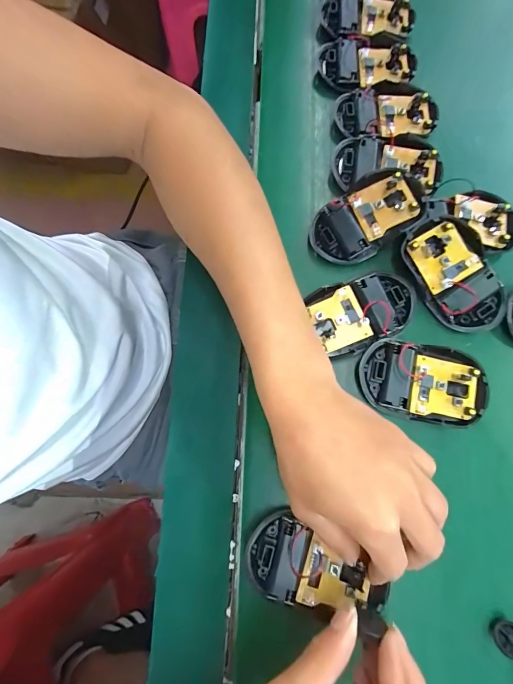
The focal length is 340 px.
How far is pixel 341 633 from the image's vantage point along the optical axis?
0.20 metres

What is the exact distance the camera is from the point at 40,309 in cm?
26.3

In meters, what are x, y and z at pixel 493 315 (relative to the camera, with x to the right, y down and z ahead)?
(0.189, -0.022, 0.260)

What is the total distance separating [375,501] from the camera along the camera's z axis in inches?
7.14

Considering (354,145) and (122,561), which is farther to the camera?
(122,561)

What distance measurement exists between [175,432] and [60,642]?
703 mm

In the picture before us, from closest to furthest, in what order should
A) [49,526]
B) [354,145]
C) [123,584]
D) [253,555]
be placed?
[253,555]
[354,145]
[123,584]
[49,526]

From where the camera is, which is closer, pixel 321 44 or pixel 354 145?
pixel 354 145

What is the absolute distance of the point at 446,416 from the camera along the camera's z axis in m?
0.26

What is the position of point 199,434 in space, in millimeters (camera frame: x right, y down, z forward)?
(-41, 69, 272)

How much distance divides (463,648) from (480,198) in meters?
0.53

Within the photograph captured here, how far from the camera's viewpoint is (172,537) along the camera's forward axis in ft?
0.85

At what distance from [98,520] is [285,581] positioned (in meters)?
0.93

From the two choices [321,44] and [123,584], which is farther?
[123,584]

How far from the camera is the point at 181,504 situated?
0.27 meters

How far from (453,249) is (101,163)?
96.5 cm

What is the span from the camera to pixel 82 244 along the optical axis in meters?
0.41

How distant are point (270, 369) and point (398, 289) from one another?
0.13 meters

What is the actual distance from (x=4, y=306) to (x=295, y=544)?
0.25 m

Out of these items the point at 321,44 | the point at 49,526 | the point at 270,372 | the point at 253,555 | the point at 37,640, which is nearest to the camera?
the point at 270,372

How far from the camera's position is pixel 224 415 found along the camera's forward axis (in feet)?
0.89

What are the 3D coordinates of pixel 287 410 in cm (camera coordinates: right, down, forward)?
(2.0, 3.9, 20.2)

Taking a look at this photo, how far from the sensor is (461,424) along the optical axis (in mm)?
254
